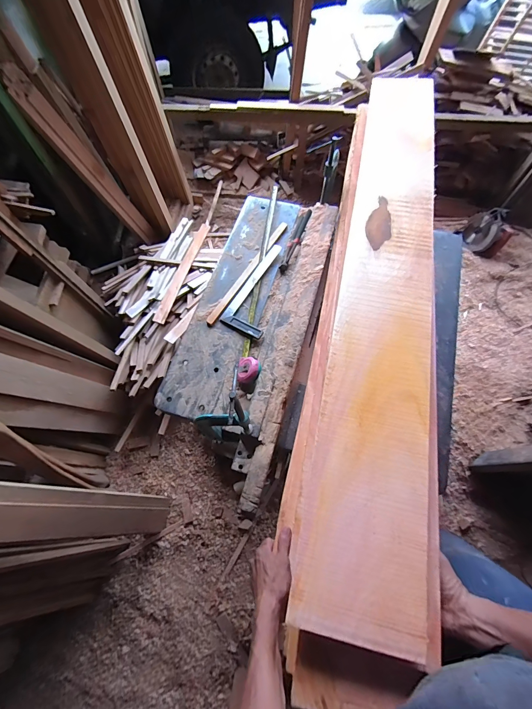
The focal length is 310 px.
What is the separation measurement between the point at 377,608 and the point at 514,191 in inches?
90.18

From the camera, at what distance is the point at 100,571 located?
3.651 feet

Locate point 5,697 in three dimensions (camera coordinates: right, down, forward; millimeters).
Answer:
(-791, 1041, 923)

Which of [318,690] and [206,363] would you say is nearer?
[318,690]

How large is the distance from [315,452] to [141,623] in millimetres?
1089

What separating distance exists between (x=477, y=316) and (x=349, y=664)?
5.330ft

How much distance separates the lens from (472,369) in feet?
4.670

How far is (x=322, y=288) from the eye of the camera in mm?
885

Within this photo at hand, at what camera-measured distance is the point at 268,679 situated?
42.6cm

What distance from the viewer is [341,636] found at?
0.436 metres

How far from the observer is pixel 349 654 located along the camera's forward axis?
0.461m

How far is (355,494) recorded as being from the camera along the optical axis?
519 millimetres

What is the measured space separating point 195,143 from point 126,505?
2350mm

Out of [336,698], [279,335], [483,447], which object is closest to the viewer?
[336,698]

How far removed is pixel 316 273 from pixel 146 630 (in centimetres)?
133.6

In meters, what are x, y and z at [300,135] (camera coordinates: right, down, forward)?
(0.199, -1.277, 1.844)

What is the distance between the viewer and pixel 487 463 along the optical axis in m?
1.189

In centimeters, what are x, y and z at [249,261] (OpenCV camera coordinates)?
(-5.2, -28.5, 96.2)

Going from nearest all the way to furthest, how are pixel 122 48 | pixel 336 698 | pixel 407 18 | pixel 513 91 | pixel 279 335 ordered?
pixel 336 698 < pixel 279 335 < pixel 122 48 < pixel 513 91 < pixel 407 18

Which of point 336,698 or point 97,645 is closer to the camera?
point 336,698

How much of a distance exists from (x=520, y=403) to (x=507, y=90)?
1.611m

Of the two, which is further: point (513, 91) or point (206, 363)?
point (513, 91)

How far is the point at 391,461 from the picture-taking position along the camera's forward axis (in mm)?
543
